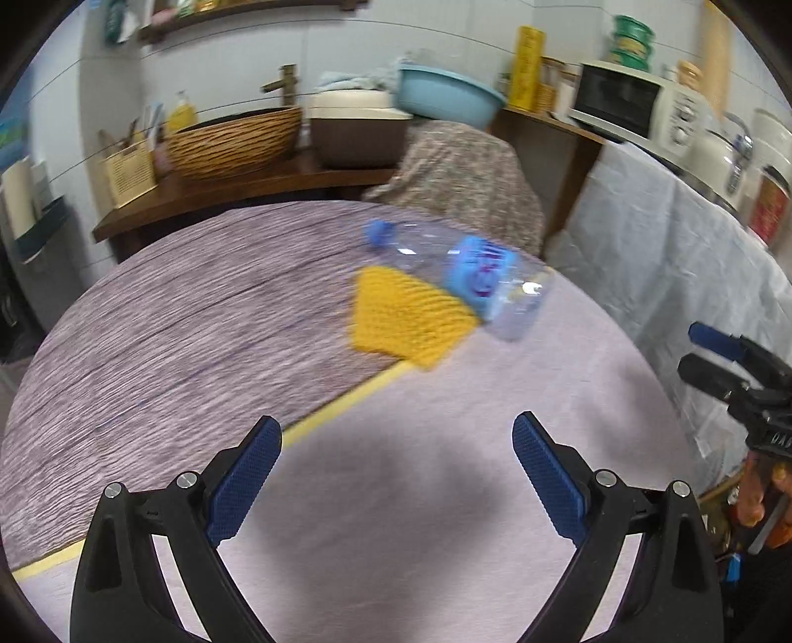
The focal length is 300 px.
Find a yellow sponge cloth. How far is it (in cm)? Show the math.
Pixel: (406, 316)
Edge pixels: (352, 303), (466, 335)
Size in the image = sqrt((466 - 352)**2 + (335 - 303)**2) = 118 px
Actual size ~ 10.0 cm
Distance from the camera = focal length * actual size / size in the image = 300 * 10.0 / 118 = 25.4 cm
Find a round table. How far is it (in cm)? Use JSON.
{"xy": [198, 321], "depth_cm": 24.6}
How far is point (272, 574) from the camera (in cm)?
12.1
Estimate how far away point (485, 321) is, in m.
0.270
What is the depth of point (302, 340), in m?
0.246
